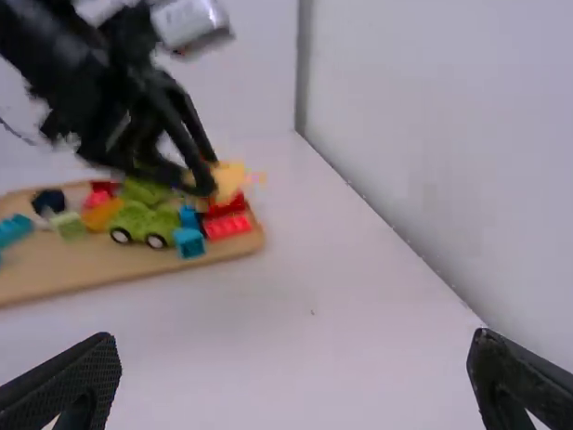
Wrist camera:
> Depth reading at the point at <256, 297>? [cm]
43.8 cm.
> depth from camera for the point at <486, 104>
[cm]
39.3 cm.
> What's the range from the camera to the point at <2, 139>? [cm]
66.5 cm.
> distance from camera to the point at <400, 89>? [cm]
52.1 cm.
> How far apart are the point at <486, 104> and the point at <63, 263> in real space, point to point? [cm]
54.7 cm.
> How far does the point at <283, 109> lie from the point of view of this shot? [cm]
83.8 cm.
